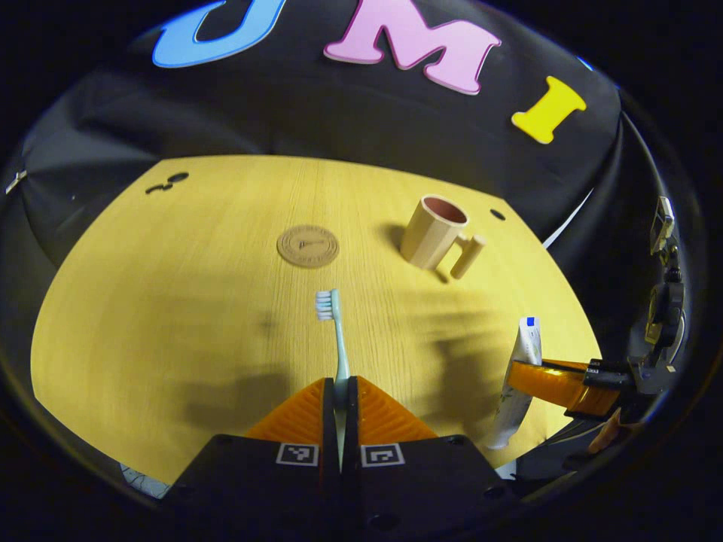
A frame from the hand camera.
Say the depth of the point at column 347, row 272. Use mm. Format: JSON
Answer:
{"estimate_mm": 327}
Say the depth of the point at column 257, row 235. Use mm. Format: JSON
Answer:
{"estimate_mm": 334}
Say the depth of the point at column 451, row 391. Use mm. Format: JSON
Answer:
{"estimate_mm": 232}
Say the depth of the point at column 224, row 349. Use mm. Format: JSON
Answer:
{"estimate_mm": 206}
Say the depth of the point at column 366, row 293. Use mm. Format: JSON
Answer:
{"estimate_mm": 308}
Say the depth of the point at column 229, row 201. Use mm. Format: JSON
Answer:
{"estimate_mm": 377}
